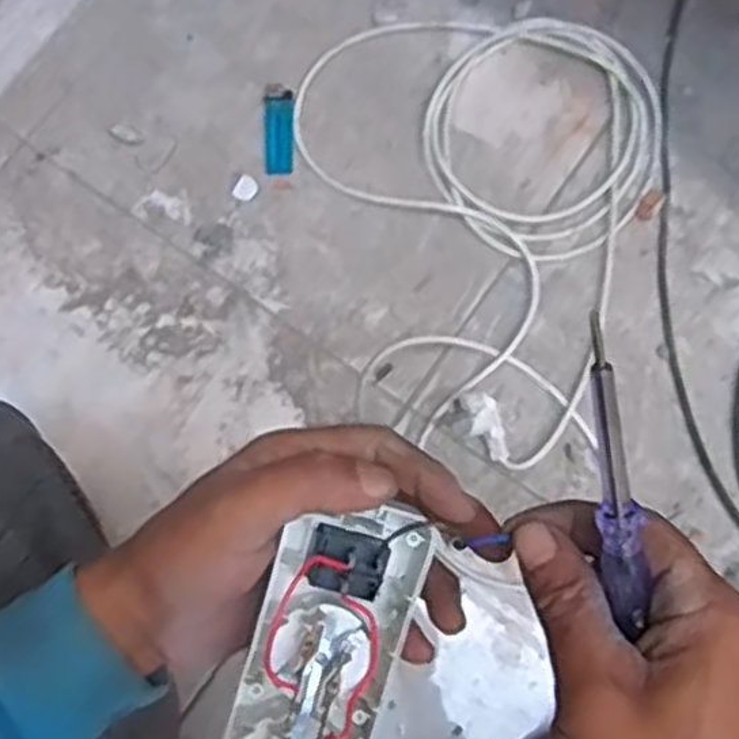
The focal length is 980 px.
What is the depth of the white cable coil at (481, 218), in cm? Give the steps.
Opposite edges: (515, 20), (515, 474)
Real size ~ 38.1 cm
Size in the image = 474 - 20 = 454 px
Distance from the camera = focal length * real size / size in the image = 980 * 38.1 / 454 = 82.2 cm
